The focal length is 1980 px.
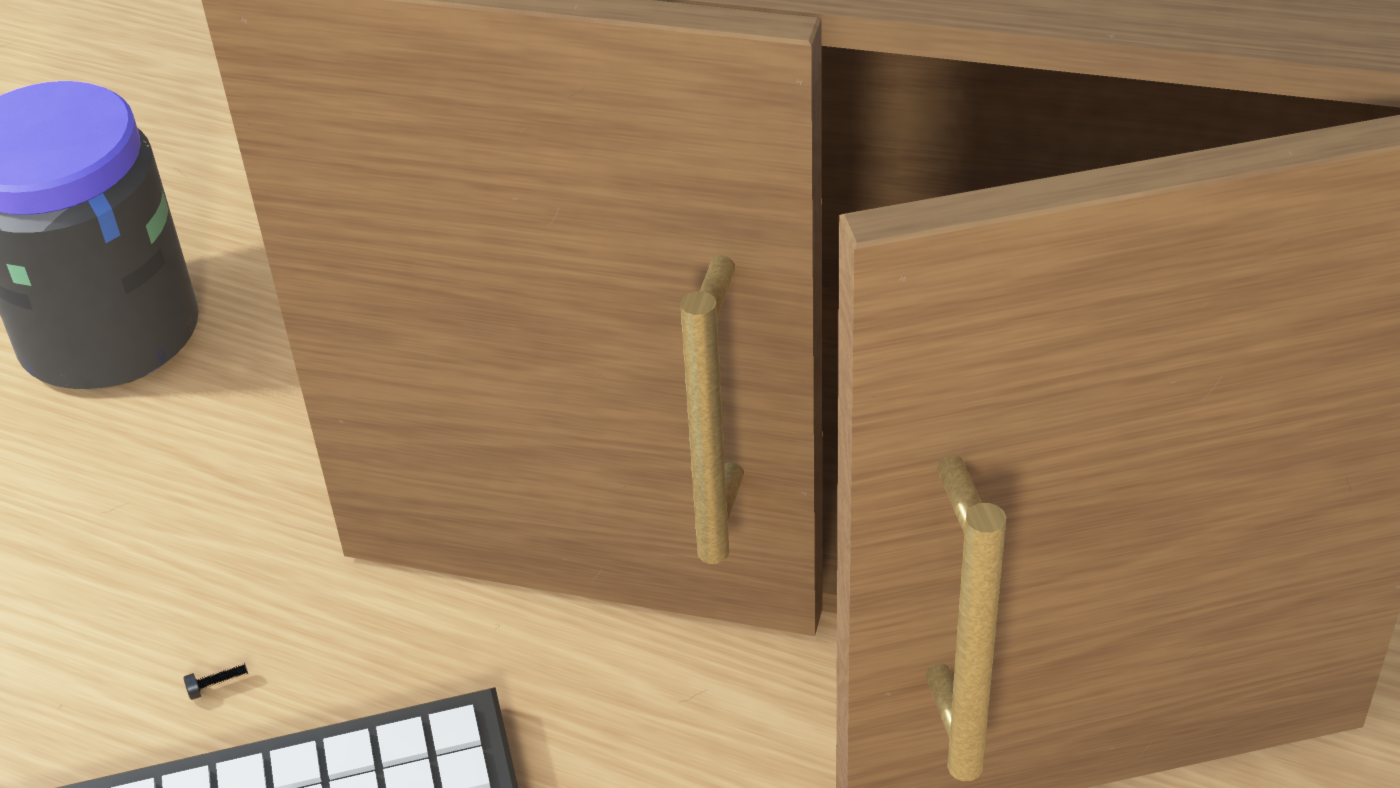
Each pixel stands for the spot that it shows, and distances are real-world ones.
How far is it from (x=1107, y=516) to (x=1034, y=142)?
9.67 inches

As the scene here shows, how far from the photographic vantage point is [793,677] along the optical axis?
73.7cm

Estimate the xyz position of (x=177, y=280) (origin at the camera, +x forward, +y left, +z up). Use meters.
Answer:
(0.861, 0.227, 0.049)

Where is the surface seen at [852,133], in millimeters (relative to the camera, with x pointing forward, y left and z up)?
(815, -63, 107)

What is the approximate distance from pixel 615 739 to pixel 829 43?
277 millimetres

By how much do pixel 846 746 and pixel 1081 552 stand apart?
10.6cm

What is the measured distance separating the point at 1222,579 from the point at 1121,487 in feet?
0.219

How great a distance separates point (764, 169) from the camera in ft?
1.960

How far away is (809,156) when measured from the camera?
0.590 metres

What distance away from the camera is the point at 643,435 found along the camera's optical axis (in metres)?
0.693

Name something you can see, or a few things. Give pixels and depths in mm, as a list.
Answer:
- jar [86, 240]: 807 mm

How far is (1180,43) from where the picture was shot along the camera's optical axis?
0.553m

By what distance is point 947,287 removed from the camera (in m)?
0.514

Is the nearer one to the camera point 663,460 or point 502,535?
point 663,460

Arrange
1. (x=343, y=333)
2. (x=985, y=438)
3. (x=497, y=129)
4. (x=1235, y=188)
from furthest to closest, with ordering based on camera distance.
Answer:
(x=343, y=333) > (x=497, y=129) > (x=985, y=438) > (x=1235, y=188)

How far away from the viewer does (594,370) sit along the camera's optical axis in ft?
2.220

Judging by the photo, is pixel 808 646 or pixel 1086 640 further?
pixel 808 646

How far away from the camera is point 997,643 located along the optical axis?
0.624 metres
